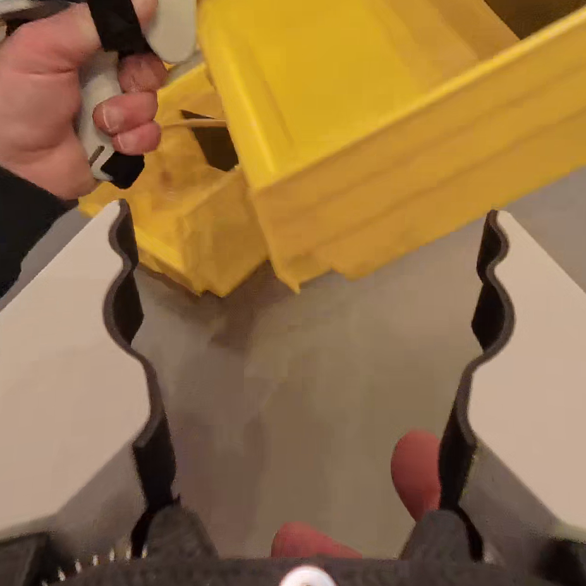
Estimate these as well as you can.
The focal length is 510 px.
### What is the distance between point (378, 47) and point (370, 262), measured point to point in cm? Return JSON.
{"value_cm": 15}

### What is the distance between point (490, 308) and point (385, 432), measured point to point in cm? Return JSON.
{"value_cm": 24}

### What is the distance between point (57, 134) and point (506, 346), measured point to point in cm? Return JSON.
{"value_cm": 28}

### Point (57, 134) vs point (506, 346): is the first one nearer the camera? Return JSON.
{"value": false}

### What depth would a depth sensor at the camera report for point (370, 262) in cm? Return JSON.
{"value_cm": 21}

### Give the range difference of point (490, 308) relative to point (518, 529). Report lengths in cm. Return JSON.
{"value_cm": 3}

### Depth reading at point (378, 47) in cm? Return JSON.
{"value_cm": 28}

